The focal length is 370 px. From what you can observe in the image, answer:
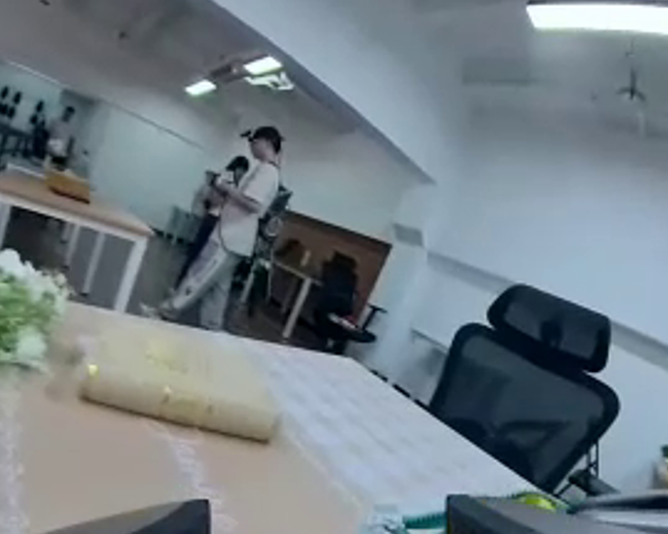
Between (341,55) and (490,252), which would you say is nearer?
(341,55)

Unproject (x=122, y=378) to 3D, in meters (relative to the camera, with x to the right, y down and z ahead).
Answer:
(-0.220, 0.111, 0.345)

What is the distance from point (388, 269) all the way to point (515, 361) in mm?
3206

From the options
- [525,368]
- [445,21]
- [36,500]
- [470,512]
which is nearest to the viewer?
[470,512]

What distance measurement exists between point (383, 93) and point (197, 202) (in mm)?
3438

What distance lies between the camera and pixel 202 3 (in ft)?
7.476

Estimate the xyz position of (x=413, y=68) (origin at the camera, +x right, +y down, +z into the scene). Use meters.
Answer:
(0.749, -1.907, 3.411)

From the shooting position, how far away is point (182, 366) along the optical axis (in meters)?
0.416

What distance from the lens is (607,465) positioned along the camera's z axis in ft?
7.285

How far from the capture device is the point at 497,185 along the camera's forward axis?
366.0cm

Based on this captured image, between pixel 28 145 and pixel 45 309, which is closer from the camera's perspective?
pixel 45 309

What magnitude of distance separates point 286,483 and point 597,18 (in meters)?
2.823

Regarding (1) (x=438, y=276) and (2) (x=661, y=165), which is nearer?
(2) (x=661, y=165)

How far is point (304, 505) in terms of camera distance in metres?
0.323

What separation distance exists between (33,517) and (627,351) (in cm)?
339.7

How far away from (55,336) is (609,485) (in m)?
3.349

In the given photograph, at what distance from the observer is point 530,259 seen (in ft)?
10.556

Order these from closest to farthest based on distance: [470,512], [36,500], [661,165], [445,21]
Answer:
[470,512]
[36,500]
[661,165]
[445,21]

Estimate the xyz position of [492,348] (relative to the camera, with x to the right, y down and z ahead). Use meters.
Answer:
(0.502, 0.249, 1.108)

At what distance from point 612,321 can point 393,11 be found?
3.216 meters

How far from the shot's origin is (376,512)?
355 mm

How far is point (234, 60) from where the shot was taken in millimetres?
4923

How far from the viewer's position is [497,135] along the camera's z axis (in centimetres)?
384.0
